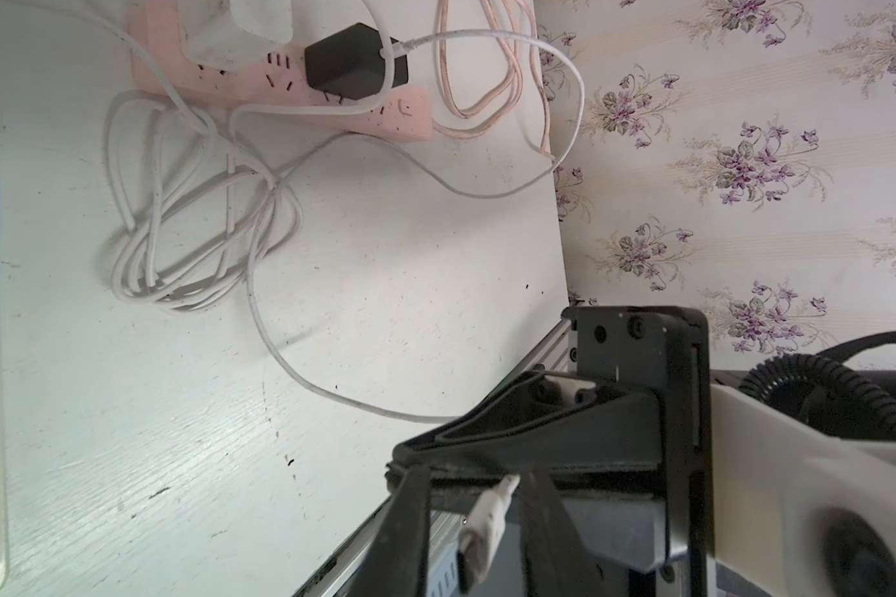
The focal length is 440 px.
TCP move to the pink power strip seen at <281, 85> (L/R, U/D, F/B): left by 13cm, then up by 4cm, then forward by 23cm
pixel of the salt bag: not in the image
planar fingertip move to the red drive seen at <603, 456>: not in this picture
